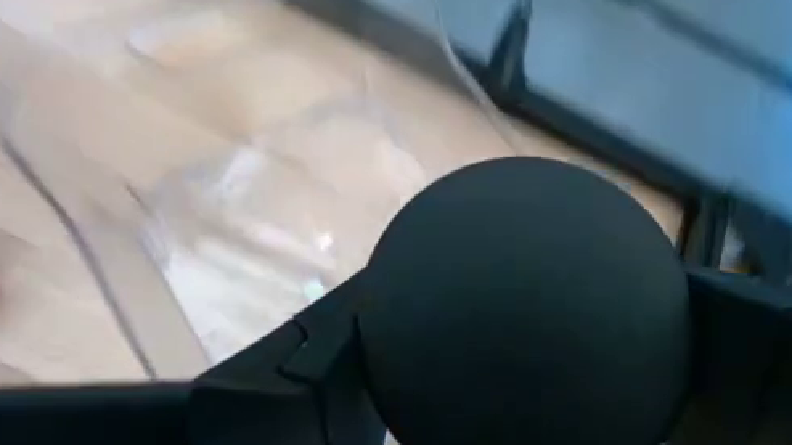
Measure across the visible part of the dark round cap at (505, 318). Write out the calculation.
Actual size ≈ 4.6 cm
Edge pixels: (360, 318), (688, 318)
Size in the image = 688 − 360 = 328 px
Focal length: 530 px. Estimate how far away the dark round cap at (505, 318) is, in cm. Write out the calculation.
Depth = focal length × actual size / size in the image = 530 × 4.6 / 328 = 7.4 cm
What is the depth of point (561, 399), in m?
0.067
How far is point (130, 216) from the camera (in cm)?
26.2
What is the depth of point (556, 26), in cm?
39.7
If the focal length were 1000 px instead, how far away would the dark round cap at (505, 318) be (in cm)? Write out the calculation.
Depth = focal length × actual size / size in the image = 1000 × 4.6 / 328 = 14.0 cm
